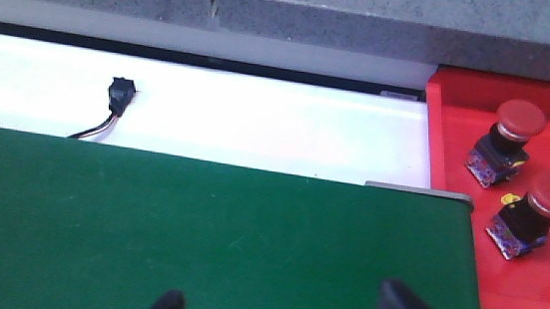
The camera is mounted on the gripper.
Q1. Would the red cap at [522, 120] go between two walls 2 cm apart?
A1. nope

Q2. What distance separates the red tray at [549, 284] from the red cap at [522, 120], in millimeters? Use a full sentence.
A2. A straight line from the red tray at [549, 284] to the red cap at [522, 120] would be 132 mm long.

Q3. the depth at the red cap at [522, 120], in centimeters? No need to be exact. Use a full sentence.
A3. The red cap at [522, 120] is at a depth of 39 cm.

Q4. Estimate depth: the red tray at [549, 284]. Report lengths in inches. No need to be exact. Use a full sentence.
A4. From where the picture was taken, the red tray at [549, 284] is about 15 in away.

